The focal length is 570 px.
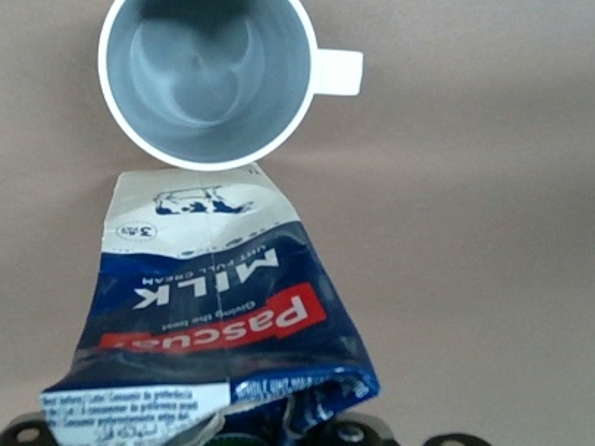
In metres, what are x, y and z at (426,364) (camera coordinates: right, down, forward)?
(0.083, 0.092, 0.385)

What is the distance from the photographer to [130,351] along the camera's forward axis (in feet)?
0.41

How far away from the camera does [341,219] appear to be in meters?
0.34

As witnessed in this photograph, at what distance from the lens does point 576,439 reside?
430mm

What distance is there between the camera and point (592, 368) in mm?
415

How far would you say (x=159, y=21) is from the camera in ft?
0.93

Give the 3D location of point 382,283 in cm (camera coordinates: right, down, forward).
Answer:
(5.2, 3.7, 36.0)

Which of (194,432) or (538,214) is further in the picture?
(538,214)

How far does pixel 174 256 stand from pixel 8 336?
0.20m

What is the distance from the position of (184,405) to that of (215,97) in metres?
0.22

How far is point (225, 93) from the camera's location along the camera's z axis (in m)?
0.30

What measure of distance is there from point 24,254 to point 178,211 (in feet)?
0.51

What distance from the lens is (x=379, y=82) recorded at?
0.32 m

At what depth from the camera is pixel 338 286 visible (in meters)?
0.35

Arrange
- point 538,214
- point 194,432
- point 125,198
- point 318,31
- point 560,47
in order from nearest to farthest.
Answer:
point 194,432 → point 125,198 → point 318,31 → point 560,47 → point 538,214

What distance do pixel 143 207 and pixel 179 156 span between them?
0.03 m

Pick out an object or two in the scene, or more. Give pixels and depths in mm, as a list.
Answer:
- milk (212,322): 139 mm

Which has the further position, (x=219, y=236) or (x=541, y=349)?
(x=541, y=349)
